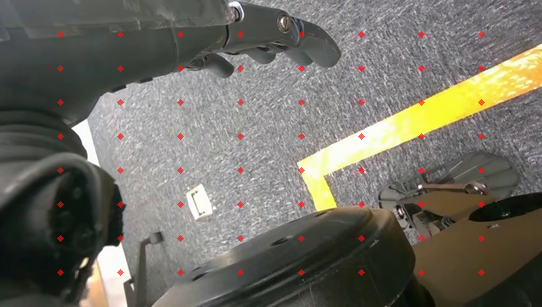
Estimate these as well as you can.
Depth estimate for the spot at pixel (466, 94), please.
432 millimeters
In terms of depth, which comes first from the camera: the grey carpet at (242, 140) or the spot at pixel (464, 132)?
the spot at pixel (464, 132)
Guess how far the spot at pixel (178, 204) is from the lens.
1010 millimeters
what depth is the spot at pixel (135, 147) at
1162 millimeters
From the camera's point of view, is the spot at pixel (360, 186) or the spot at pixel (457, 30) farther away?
the spot at pixel (360, 186)
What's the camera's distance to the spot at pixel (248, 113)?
737 millimeters
